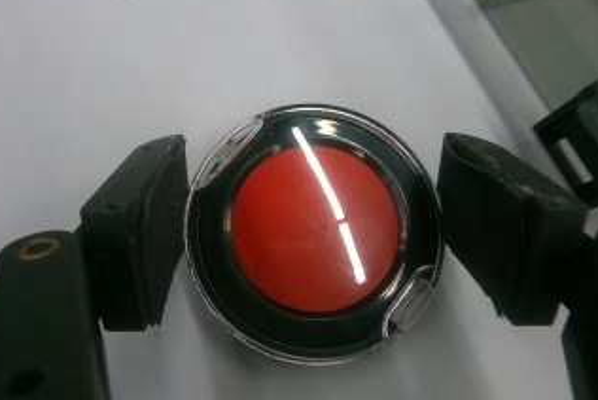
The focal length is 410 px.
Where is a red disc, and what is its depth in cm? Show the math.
Location: (313, 213)
Edge pixels: (255, 169), (374, 288)
Apparent span = sqrt((374 - 255)^2 + (288 - 169)^2) = 168 px
Real span: about 3.6 cm
Distance from the camera = focal length * real span / apparent span = 410 * 3.6 / 168 = 8.8 cm
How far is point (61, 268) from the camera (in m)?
0.06
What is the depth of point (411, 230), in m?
0.09
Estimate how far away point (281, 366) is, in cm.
9.6
